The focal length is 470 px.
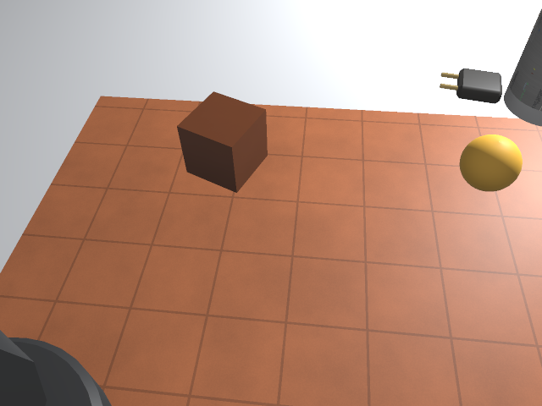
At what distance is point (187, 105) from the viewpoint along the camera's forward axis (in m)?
0.440

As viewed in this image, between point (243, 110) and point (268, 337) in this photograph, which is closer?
point (268, 337)

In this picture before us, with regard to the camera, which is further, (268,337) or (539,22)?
(539,22)

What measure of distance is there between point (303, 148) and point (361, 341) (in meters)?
0.175

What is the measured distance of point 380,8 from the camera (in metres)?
0.558

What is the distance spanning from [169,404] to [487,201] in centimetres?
26.5

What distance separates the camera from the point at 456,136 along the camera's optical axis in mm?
405

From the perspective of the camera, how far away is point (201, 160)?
36.0 cm

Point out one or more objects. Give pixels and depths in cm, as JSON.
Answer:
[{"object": "ball", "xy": [490, 162], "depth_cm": 33.4}]

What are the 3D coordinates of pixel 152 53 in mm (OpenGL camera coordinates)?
(-126, 160, -503)

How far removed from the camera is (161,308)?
11.93 inches

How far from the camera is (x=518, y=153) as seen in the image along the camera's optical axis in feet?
1.105

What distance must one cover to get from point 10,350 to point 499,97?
0.430m

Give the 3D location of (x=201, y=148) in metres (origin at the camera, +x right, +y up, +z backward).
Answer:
(-0.052, 0.041, -0.350)

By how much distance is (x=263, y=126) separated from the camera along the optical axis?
36.5 centimetres

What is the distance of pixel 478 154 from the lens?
33.9 cm

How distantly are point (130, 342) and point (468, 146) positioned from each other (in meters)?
0.273

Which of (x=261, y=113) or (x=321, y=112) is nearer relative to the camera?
(x=261, y=113)
